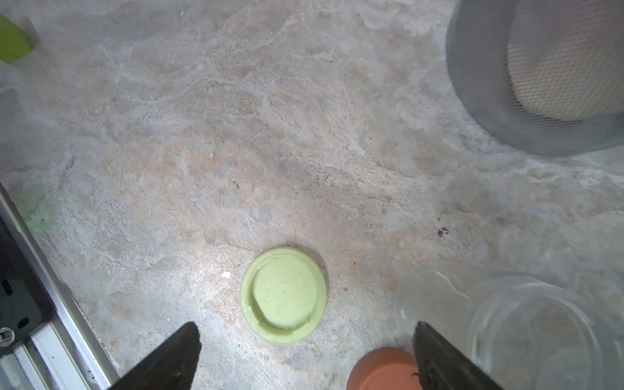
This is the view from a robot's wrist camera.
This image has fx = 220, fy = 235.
1. If you convert top-origin pixel y to y-up coordinates using y' = height - y, which has the smaller y', the pale green lid seen at (x=283, y=295) or the rust-red lid seen at (x=381, y=370)?
the rust-red lid
2. To make the rust-red lid seen at (x=381, y=370)'s bounding box enclose the pale green lid seen at (x=283, y=295) as well, do you extend it on the right or left side?
left
3. If a banner gradually covered the image from the top down, which of the rust-red lid seen at (x=381, y=370) or the pale green lid seen at (x=283, y=295) would be hidden first?
the pale green lid
4. To push the pale green lid seen at (x=283, y=295) toward the rust-red lid seen at (x=381, y=370), which side of the pale green lid seen at (x=283, y=295) does my hand go on, right or left, from the camera's view?
left
